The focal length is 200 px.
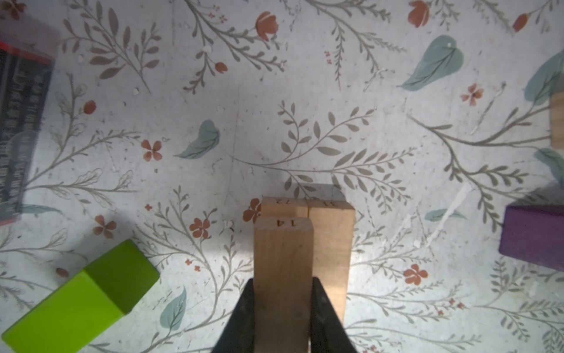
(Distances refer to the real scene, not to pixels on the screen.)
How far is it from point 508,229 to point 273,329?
0.145m

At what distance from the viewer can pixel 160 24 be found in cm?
10.2

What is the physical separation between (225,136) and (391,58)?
9.7cm

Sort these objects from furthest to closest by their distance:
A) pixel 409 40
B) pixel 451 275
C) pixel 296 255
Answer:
pixel 451 275, pixel 409 40, pixel 296 255

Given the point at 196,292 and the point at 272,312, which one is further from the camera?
the point at 196,292

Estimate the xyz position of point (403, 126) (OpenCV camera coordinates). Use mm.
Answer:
(67, -26, 110)

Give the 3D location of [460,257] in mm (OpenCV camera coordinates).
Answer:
(110, 47, 123)

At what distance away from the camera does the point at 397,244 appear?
0.398ft

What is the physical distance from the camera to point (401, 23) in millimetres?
101

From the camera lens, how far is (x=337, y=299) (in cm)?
11.1

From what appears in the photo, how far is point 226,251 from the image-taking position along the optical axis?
12.3 centimetres

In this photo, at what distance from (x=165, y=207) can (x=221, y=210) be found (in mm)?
33

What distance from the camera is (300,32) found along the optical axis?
10.2 centimetres

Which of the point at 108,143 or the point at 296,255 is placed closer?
the point at 296,255

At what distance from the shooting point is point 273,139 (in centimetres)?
11.1

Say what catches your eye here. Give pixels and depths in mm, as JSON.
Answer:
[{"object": "pale wood block", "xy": [283, 259], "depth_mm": 80}]

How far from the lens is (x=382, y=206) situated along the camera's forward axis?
11.7 cm

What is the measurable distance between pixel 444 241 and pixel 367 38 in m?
0.119
